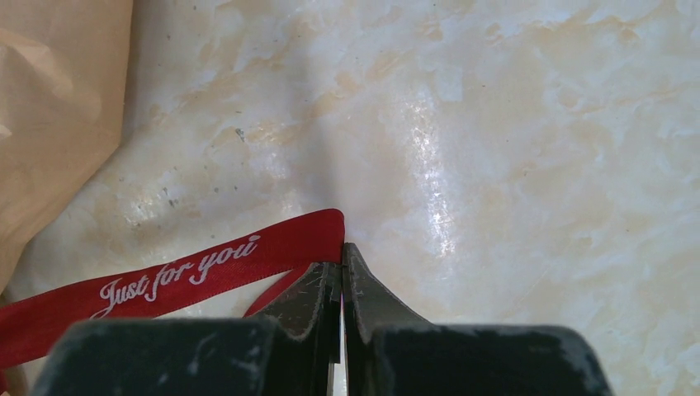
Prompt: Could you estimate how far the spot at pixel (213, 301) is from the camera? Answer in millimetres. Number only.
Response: 199

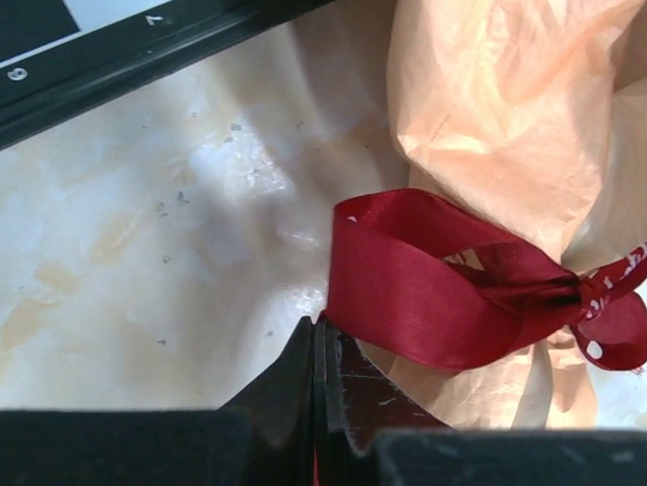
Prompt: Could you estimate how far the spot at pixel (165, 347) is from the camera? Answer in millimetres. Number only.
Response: 161

